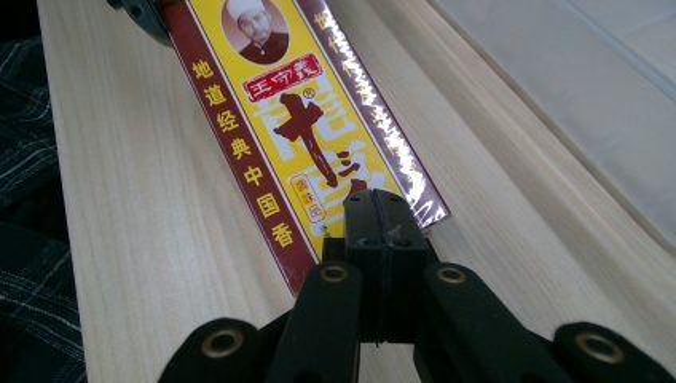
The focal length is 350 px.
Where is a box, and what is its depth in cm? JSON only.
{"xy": [311, 138], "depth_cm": 11.8}
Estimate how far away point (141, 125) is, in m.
0.173
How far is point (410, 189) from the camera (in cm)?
10.2
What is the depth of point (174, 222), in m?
0.148
